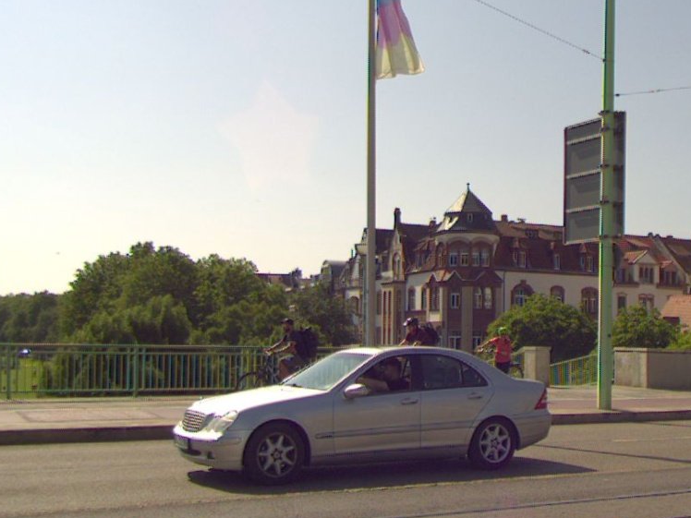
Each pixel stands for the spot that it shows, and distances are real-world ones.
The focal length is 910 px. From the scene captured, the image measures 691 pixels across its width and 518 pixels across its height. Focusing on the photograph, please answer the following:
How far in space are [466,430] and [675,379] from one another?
17348mm

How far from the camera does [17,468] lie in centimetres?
981

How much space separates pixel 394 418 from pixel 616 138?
1139 cm

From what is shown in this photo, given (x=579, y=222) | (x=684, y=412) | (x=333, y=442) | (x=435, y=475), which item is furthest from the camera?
(x=579, y=222)

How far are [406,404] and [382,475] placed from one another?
825 millimetres

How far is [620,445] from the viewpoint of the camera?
39.6 ft

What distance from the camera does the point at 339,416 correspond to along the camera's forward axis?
952cm

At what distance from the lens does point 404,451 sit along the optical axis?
1008 cm

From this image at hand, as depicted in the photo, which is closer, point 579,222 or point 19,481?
point 19,481

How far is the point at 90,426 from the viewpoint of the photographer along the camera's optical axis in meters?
13.8

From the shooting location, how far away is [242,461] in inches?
409

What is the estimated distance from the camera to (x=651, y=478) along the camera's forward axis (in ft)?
28.7

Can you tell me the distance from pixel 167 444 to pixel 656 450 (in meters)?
6.56

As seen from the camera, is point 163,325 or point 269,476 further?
point 163,325

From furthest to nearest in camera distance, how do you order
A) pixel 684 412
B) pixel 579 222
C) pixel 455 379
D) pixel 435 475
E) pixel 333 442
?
pixel 579 222, pixel 684 412, pixel 455 379, pixel 333 442, pixel 435 475

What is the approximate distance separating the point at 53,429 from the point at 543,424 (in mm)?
7182

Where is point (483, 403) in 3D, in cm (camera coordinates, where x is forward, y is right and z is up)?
(1038, 162, -161)

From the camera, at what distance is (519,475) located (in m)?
8.75

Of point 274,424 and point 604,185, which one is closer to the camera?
point 274,424

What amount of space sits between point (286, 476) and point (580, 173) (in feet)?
42.4

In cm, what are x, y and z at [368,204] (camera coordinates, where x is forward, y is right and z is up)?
(1667, 44, 94)

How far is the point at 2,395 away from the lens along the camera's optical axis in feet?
57.2

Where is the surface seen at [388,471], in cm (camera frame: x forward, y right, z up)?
(983, 48, -223)
